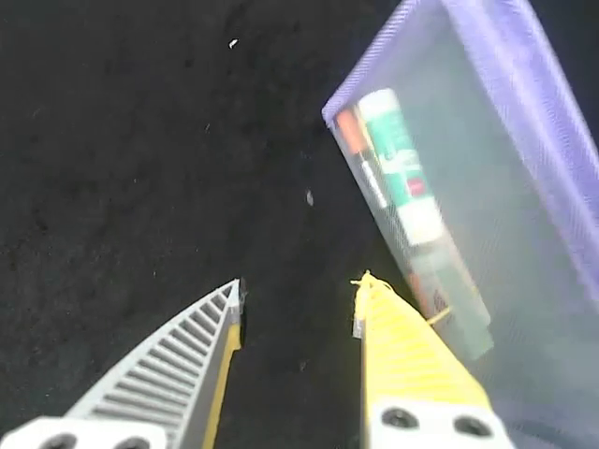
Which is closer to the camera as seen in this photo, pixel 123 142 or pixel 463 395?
pixel 463 395

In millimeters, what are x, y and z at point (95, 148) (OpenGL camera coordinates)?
(-118, 43, -260)

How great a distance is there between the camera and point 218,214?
26.0 centimetres

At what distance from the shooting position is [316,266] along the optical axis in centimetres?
25.7

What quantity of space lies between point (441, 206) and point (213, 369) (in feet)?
0.446

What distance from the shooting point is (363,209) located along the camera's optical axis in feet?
0.860

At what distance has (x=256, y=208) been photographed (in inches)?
10.28

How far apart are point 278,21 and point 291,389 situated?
0.229m

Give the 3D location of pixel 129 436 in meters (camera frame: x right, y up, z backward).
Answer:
(-0.026, -0.036, -0.070)

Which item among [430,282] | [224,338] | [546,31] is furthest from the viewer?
[546,31]

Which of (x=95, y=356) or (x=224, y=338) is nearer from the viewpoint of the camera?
(x=224, y=338)

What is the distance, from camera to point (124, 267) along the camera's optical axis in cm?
25.2

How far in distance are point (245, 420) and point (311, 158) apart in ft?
0.523

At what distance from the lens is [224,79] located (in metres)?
0.271

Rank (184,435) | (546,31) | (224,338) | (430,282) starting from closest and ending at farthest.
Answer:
(184,435) < (224,338) < (430,282) < (546,31)

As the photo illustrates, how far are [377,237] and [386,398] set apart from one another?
181mm

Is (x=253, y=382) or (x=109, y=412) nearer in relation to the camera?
(x=109, y=412)

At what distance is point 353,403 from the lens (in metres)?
0.246

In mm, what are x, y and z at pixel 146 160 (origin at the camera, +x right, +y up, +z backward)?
(-87, 36, -261)

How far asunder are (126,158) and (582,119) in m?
0.288

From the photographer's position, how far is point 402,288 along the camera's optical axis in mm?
255

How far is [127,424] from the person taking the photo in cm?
7.3
